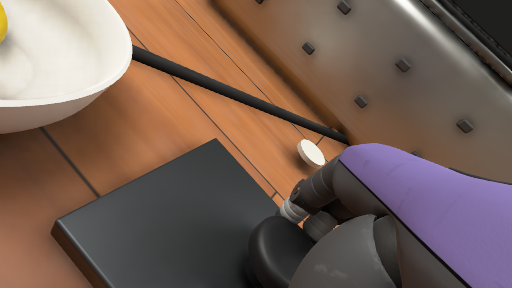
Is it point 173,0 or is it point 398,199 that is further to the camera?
point 173,0

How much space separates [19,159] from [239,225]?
12.9 centimetres

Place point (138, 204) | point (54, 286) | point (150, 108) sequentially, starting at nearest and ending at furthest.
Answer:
point (54, 286) → point (138, 204) → point (150, 108)

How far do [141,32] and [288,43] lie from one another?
0.725ft

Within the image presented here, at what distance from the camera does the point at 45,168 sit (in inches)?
5.92

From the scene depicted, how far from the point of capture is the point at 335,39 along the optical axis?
397 mm

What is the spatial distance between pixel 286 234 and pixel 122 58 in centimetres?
14.1

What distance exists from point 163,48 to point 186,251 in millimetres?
224

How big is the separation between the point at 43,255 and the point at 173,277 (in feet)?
0.194

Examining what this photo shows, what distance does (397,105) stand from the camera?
38.8 centimetres

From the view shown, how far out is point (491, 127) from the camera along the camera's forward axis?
348 millimetres

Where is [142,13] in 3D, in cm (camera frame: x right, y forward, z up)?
(-12.9, 31.7, 14.8)

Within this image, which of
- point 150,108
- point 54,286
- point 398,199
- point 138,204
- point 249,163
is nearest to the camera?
point 398,199

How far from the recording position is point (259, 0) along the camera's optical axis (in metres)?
0.420

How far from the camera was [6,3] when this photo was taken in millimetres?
183

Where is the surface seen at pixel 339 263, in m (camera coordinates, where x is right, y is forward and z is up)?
(0.022, 0.075, -0.032)

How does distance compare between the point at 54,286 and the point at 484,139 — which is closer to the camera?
the point at 54,286

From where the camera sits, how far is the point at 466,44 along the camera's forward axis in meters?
0.354

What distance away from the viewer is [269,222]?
15.6 cm

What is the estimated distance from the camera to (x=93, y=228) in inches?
5.24

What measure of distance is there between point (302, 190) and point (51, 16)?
20.7 centimetres

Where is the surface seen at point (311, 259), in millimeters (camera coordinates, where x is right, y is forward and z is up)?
(17, 83, -34)

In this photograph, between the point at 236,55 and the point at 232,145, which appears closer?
the point at 232,145
